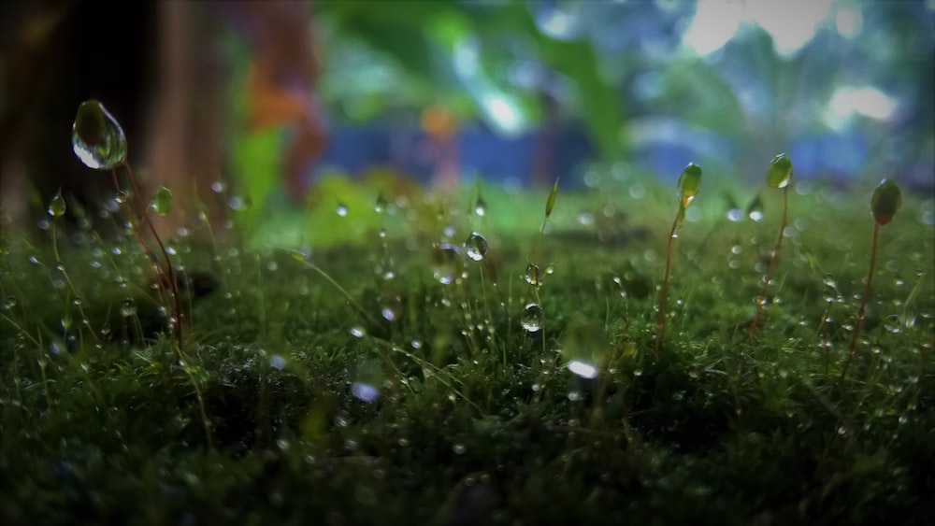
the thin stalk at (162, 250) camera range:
0.043m
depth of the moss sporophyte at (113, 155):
0.038m
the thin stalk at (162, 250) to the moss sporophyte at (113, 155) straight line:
0.007m
